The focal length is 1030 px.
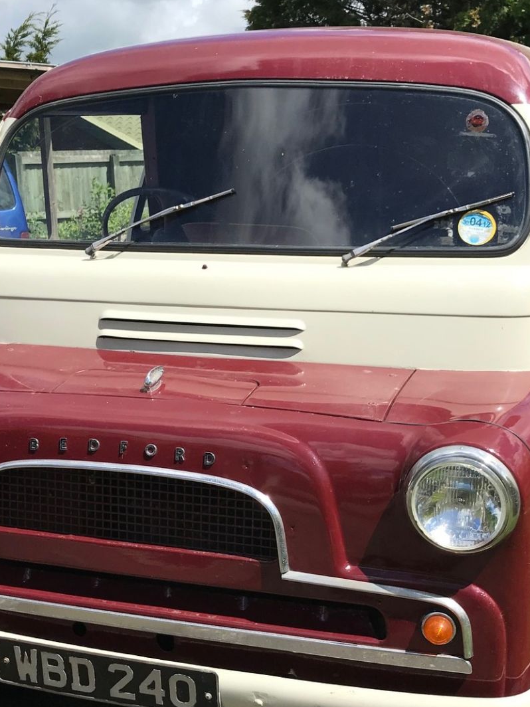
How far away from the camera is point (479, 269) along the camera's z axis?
3054mm

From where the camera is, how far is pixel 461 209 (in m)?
3.13

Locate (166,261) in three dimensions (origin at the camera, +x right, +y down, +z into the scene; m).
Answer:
(-0.32, -0.30, 3.35)

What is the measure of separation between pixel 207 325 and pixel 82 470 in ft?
2.64

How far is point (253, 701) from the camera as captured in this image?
7.91 feet

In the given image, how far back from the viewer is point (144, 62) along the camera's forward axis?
11.9 feet

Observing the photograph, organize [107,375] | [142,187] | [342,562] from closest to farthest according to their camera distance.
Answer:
[342,562]
[107,375]
[142,187]

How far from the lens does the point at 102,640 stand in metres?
2.63

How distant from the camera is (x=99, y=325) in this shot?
333 centimetres

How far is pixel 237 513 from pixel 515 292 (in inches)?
43.6

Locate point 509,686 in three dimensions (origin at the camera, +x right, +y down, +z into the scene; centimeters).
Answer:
(56, 76, 233)

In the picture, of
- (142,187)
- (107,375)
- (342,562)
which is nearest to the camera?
(342,562)

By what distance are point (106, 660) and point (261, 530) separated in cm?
55

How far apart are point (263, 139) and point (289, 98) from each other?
160 mm

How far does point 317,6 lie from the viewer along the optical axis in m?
26.0

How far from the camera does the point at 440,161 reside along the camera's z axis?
318cm

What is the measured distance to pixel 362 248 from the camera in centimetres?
316

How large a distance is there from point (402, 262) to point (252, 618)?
1.23 m

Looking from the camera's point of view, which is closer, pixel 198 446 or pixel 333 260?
pixel 198 446

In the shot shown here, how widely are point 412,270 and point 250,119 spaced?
78cm

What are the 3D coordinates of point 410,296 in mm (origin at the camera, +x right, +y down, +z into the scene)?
(427, -166, 3041)

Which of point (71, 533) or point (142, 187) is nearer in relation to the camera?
point (71, 533)

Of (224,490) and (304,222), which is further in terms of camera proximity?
(304,222)
